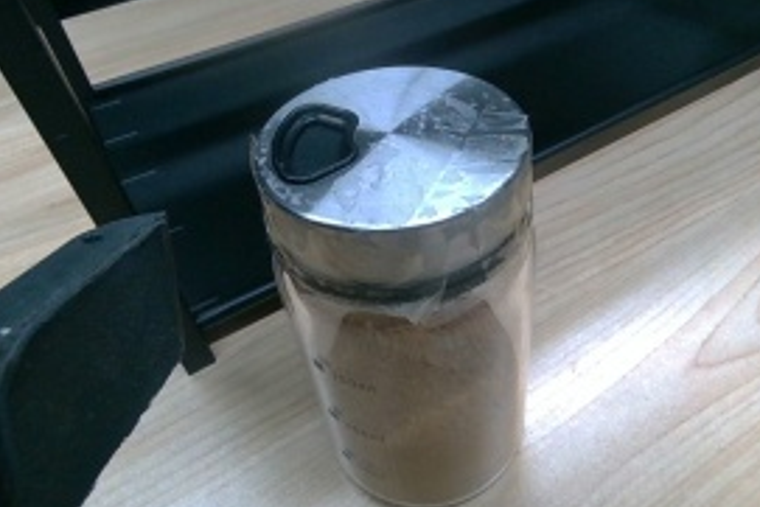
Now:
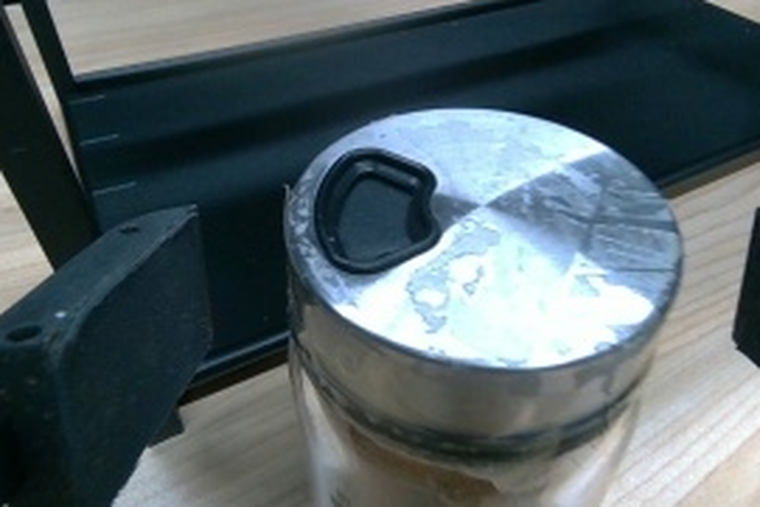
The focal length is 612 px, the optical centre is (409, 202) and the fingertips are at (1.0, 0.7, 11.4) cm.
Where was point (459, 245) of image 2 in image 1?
[370, 159]
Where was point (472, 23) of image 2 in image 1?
out of view
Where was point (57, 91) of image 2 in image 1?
[81, 100]
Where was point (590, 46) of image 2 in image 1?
[557, 4]
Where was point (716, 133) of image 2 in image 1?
[666, 71]
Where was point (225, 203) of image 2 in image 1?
[236, 180]
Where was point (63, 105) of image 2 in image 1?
[87, 111]
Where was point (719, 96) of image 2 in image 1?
[671, 38]
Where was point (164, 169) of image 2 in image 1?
[179, 156]
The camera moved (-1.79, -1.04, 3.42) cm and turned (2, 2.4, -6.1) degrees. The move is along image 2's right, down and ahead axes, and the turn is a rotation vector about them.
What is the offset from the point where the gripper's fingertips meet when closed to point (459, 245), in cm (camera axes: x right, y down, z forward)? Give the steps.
Match in image 1: (370, 159)
Lens distortion: small
Corrected for the turn = (370, 159) rotated by (-2, -2.4, 6.1) degrees = (348, 175)
Parallax in x = 348 − 459 = -111 px
Pixels from centre = 348 − 409 = -61 px
Depth = (focal length × move right − pixels from centre × move ahead) / parallax = (612 × (-1.79) − (-61) × 3.42) / (-111) = (-1095.48 − (-208.62)) / (-111) = -886.86 / (-111) = 8.0 cm
Right of the camera = (x − centre x) × depth / focal length = (459 − 409) × 8.0 / 612 = 0.7 cm
Down from the camera = (y − centre y) × depth / focal length = (245 − 202) × 8.0 / 612 = 0.6 cm
From the fingertips = (right, down, depth) − fingertips = (0.7, 0.6, 8.0) − (1.0, 0.7, 11.4) = (-0.3, -0.1, -3.4) cm
Would the fingertips close on that exact spot? maybe
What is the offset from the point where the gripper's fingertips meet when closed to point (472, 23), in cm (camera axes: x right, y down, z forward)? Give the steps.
Match in image 1: out of view, so can't triangulate
Depth by eye ≈ 35.3 cm
Right of the camera = (x − centre x) × depth / focal length = (472 − 409) × 35.3 / 612 = 3.6 cm
Down from the camera = (y − centre y) × depth / focal length = (23 − 202) × 35.3 / 612 = -10.3 cm
From the fingertips = (right, down, depth) − fingertips = (3.6, -10.3, 35.3) − (1.0, 0.7, 11.4) = (2.6, -11.0, 23.9) cm
Would the fingertips close on that exact spot? no
